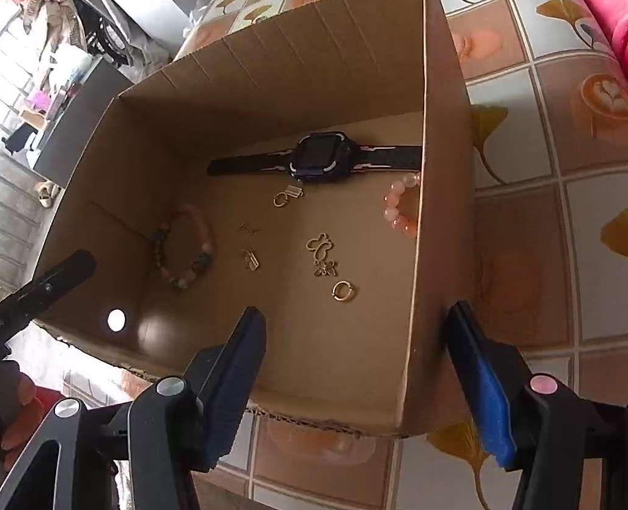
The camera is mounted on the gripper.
The camera sees point x=55, y=187 at a depth of 196 centimeters.
The distance from the camera to point x=522, y=166 is 20 centimeters.
In camera coordinates, point x=114, y=237 has a depth of 31 centimeters.
Depth-wise, of point x=61, y=98 and point x=286, y=429, the nearer is point x=286, y=429.
